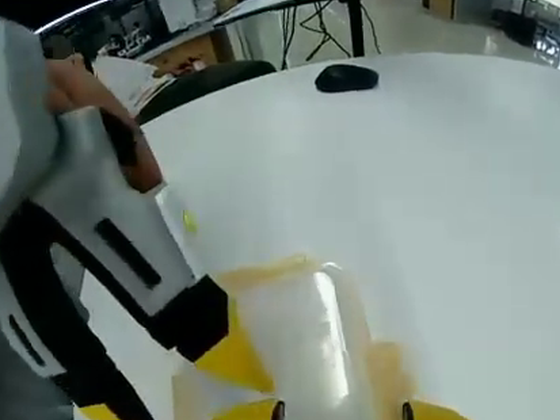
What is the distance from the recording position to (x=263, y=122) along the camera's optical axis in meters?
0.42

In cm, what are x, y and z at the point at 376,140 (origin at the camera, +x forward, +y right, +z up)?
(33.3, 11.5, 9.0)

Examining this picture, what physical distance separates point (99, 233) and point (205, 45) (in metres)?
1.66

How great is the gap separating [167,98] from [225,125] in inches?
22.57

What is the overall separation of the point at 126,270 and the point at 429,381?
0.656 ft

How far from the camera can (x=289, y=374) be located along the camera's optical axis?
0.19 metres

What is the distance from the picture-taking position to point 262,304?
0.23m

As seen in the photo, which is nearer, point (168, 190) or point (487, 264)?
point (487, 264)

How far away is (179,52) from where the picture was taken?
4.554 ft

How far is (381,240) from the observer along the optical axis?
24.2 cm

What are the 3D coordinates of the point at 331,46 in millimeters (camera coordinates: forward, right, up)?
(1062, 177, 705)

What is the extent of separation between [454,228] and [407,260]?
0.200ft

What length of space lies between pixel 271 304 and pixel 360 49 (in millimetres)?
797

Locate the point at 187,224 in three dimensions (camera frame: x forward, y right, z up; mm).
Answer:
(324, -109, -13)

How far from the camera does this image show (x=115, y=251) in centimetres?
8.0

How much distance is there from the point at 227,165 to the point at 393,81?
1.010ft

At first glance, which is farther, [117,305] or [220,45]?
[220,45]

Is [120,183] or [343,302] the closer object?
[120,183]

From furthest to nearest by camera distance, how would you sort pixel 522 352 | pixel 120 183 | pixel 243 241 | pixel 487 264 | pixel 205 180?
1. pixel 205 180
2. pixel 243 241
3. pixel 487 264
4. pixel 522 352
5. pixel 120 183

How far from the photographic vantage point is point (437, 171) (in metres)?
0.28

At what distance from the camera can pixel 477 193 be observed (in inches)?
9.72

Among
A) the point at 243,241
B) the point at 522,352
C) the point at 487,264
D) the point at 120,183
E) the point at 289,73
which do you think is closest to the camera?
the point at 120,183

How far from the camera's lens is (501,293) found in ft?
0.58
